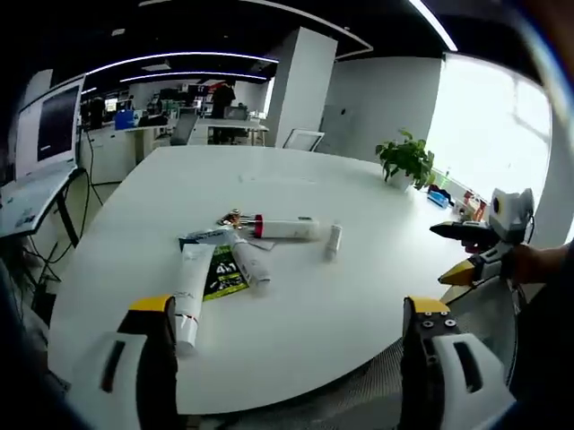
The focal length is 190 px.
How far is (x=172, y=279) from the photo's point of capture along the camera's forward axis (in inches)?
9.55

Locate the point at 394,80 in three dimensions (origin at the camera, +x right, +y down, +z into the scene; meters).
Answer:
(1.659, -2.153, 2.108)

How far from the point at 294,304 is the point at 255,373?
122 millimetres

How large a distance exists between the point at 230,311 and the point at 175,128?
2.29 meters

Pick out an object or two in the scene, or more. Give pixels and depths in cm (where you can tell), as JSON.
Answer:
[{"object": "white pillar", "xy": [300, 85], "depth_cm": 246.8}, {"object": "monitor", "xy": [56, 121]}, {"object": "white desk", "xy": [296, 313], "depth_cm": 24.5}, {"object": "potted plant", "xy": [406, 161], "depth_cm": 85.7}]

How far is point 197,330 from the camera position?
0.618 ft

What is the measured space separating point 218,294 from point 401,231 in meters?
0.53

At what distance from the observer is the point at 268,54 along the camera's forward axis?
3.61m

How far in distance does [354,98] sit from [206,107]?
3.72 meters

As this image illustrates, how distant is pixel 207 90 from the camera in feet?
12.72

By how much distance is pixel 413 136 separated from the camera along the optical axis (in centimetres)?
208.7

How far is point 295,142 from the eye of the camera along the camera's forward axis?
134.9 cm

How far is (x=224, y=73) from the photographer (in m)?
4.48

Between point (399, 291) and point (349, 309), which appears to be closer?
point (349, 309)

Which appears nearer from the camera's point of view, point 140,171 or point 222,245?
point 222,245

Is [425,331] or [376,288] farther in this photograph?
[376,288]

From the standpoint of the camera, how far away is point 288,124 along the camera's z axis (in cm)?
279.5

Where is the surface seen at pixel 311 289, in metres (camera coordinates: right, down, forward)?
(0.034, 0.121, 0.288)
